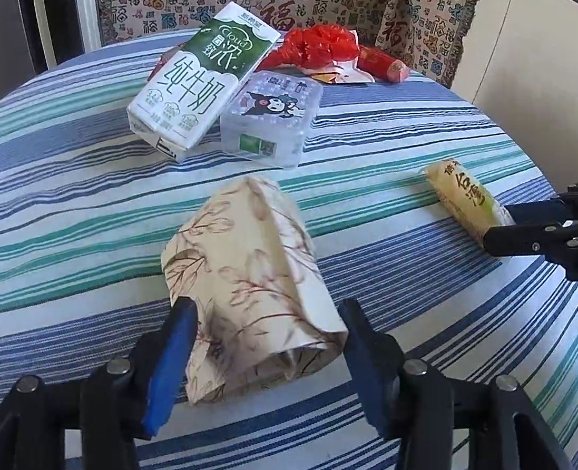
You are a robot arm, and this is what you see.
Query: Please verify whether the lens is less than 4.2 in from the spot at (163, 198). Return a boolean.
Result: False
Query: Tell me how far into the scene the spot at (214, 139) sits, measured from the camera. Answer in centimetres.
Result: Roughly 23.2 cm
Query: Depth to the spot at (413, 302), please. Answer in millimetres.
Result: Roughly 173 mm
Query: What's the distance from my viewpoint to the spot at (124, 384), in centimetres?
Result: Roughly 6.5 cm
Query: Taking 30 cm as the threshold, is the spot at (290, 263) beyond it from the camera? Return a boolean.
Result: False
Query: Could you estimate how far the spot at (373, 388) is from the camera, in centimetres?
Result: Roughly 7.6 cm
